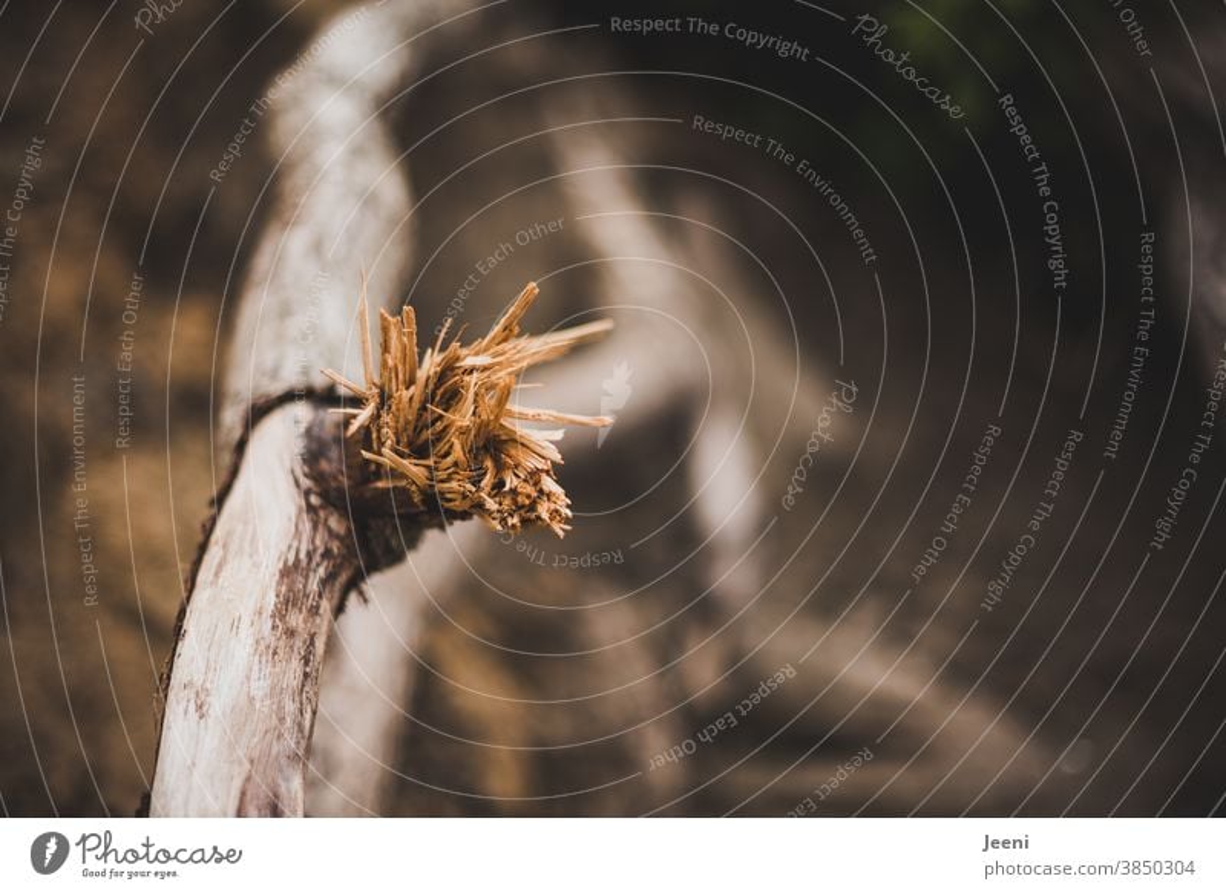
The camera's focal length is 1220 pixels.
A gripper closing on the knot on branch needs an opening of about 4.9 centimeters.
